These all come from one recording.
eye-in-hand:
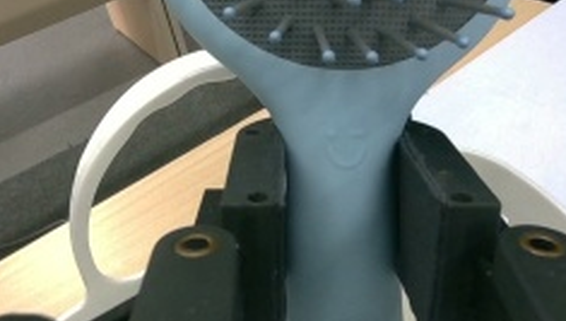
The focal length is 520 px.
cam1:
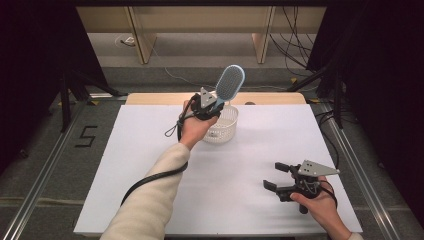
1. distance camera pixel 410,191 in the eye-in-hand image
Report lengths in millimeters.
About 89 mm.
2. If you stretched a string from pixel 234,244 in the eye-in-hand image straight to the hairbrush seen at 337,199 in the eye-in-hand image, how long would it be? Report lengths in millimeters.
About 27 mm.
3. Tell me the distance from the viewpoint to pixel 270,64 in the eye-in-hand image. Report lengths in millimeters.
About 88 mm.
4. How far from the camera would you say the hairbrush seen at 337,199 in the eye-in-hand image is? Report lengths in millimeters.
About 93 mm.
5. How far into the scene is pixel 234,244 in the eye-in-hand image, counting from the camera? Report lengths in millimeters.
About 72 mm.
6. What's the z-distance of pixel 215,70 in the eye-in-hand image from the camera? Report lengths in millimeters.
About 126 mm.
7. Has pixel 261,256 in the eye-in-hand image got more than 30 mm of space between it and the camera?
Yes.
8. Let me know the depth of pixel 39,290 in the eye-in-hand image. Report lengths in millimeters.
About 316 mm.
